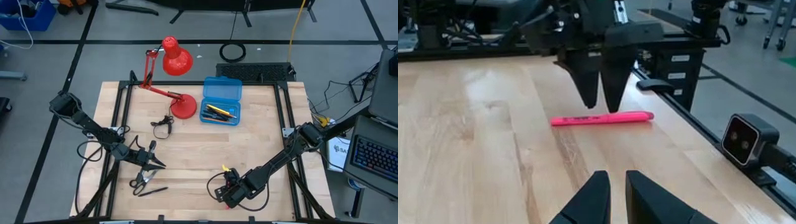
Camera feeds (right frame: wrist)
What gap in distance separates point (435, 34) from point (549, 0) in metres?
0.372

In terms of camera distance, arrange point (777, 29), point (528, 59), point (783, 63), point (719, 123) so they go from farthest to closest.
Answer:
point (777, 29), point (783, 63), point (719, 123), point (528, 59)

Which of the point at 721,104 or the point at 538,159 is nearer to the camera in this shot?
the point at 538,159

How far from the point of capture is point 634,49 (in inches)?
14.62

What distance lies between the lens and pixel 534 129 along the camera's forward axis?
418 mm

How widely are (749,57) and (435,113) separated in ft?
11.318

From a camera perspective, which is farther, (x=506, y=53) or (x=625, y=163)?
(x=506, y=53)

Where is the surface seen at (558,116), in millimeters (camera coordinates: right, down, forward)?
(-54, 6, 453)

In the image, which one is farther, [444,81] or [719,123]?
[719,123]

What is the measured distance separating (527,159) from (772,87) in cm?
276.9

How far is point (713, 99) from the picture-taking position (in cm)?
242.4

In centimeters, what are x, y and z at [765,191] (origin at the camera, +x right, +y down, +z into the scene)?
(17.0, 8.1, 33.6)

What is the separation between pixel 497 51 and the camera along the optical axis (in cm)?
65.9

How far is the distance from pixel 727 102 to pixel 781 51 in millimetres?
1764

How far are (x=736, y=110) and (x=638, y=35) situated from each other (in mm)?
2141

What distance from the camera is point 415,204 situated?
28.7 cm

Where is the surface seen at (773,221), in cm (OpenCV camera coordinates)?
(16.0, 10.0, 30.0)

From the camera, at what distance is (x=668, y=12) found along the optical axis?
186.41 inches

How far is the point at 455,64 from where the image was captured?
2.003ft

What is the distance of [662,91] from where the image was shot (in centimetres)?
55.0

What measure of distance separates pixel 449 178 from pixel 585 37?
0.208 m

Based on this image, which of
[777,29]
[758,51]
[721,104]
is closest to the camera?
[721,104]

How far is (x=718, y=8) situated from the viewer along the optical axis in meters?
0.759
